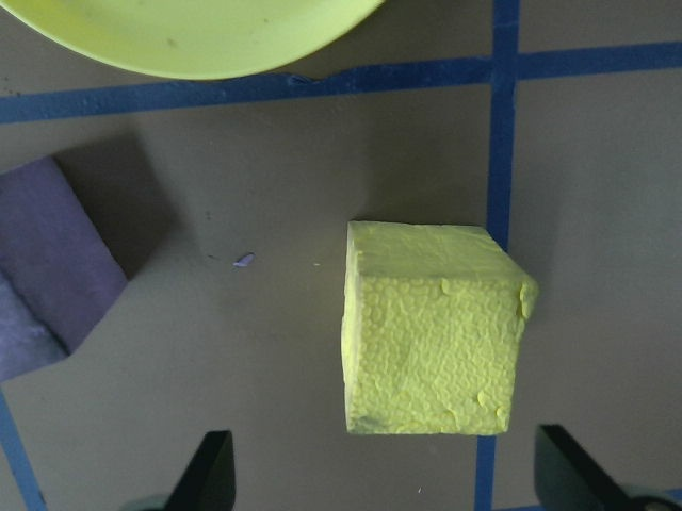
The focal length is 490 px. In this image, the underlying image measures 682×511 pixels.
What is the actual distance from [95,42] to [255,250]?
0.10 metres

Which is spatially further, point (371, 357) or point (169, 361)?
point (169, 361)

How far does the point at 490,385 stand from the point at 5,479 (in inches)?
9.80

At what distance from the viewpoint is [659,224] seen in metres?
0.22

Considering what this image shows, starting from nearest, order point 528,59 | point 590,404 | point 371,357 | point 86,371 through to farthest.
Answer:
1. point 371,357
2. point 528,59
3. point 86,371
4. point 590,404

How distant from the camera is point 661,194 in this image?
0.22m

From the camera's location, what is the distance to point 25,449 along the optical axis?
0.803ft

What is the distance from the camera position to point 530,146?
206 millimetres

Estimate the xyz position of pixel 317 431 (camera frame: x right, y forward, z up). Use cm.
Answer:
(-1.4, 25.1, -9.0)

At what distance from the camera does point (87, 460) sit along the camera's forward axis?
249 mm

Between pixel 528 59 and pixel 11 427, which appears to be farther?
pixel 11 427

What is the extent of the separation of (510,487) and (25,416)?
25.5 centimetres

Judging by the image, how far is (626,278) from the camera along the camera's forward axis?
23.0cm

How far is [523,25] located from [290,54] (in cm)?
9.1

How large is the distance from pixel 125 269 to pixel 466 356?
0.15 m

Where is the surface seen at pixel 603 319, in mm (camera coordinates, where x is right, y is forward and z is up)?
(125, 238, -31)

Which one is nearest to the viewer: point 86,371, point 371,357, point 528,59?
point 371,357

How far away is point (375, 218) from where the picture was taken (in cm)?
21.3

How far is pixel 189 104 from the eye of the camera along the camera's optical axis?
19.2cm

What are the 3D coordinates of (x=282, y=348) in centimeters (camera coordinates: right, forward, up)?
(-2.9, 23.3, -4.4)

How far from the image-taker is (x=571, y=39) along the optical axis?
0.629 feet

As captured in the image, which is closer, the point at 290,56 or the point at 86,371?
the point at 290,56

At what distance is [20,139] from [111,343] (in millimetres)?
94
